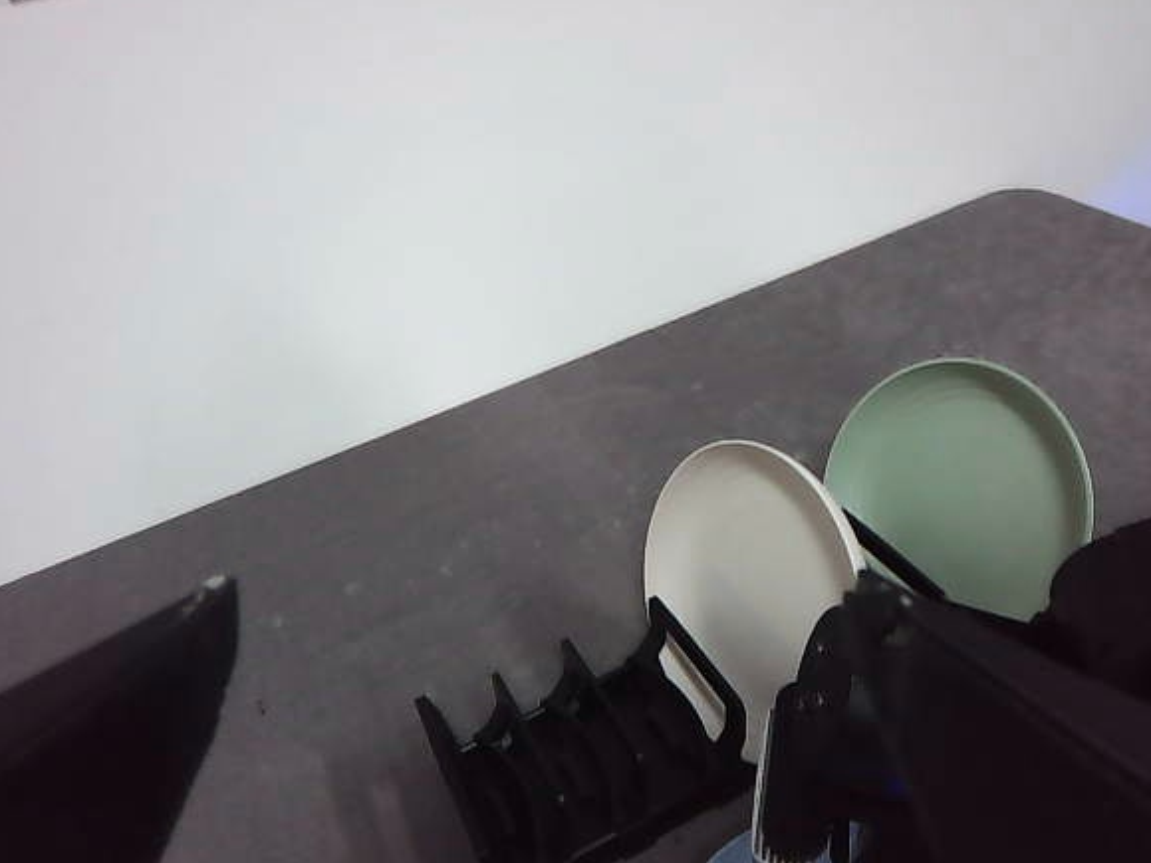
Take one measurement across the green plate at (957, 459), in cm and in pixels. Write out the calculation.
Real span ≈ 14.1 cm
Edges: (907, 555), (1044, 395)
Span in the image = √((1044 − 907)² + (555 − 395)²) = 211 px
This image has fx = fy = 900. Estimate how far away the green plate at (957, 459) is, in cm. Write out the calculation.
Depth = focal length × real span / span in the image = 900 × 14.1 / 211 = 60.1 cm
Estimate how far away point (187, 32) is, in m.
0.672
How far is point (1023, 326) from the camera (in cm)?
91.3
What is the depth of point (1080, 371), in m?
0.840
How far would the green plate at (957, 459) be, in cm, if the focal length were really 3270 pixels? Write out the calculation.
Depth = focal length × real span / span in the image = 3270 × 14.1 / 211 = 218.5 cm
